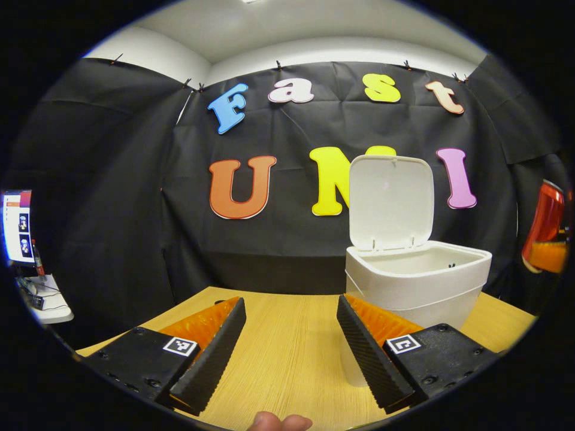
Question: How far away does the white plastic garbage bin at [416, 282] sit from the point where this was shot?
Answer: Roughly 0.139 m.

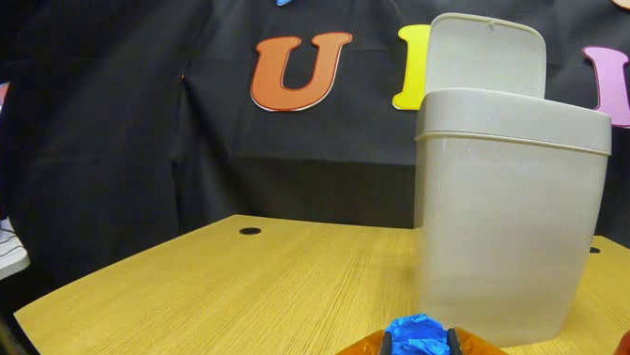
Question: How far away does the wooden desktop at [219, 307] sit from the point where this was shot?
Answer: Roughly 0.356 m.

